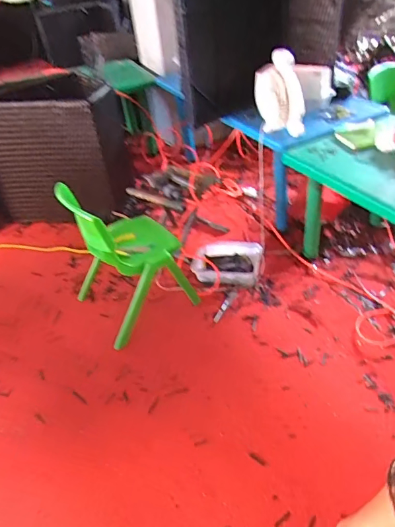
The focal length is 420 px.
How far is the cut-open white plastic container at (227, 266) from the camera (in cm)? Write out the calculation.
Edges: (191, 260), (261, 265)
True size ≈ 30.8 cm
Size in the image = sqrt((261 - 191)^2 + (265 - 260)^2) = 70 px
Depth = focal length * true size / size in the image = 420 * 30.8 / 70 = 184.8 cm
